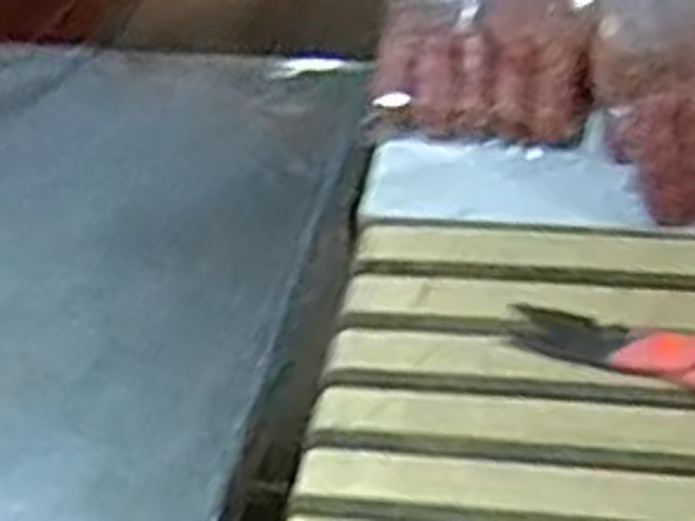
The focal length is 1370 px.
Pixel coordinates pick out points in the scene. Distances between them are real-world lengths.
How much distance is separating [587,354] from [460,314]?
7.6 centimetres

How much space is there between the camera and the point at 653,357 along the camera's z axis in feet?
2.336

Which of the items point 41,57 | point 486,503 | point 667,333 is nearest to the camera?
point 486,503

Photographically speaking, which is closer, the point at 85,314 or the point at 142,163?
the point at 85,314

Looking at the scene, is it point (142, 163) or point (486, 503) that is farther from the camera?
point (142, 163)

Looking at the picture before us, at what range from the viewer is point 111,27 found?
2146 mm

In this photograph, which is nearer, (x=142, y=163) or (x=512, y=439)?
(x=512, y=439)

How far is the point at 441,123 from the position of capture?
0.869 meters

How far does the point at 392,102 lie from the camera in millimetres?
877

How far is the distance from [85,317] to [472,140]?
10.53 inches

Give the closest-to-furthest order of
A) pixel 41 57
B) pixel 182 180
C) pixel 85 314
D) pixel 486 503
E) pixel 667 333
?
pixel 486 503, pixel 667 333, pixel 85 314, pixel 182 180, pixel 41 57

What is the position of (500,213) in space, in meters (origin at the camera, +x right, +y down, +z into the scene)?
(0.092, -0.028, 0.823)

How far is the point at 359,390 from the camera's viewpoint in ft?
2.355

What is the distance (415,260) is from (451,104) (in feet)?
0.427

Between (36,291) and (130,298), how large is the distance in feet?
0.207

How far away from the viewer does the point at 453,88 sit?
0.870 m

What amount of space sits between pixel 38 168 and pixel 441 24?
0.993 feet

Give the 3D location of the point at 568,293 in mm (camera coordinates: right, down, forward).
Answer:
(122, 18, 755)

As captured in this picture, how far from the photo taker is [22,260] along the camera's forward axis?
909 mm

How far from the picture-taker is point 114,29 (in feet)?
7.161

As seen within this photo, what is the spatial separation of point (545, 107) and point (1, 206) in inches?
14.86

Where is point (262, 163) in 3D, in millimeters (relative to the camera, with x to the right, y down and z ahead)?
(-60, -68, 965)

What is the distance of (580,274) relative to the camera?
0.767 m
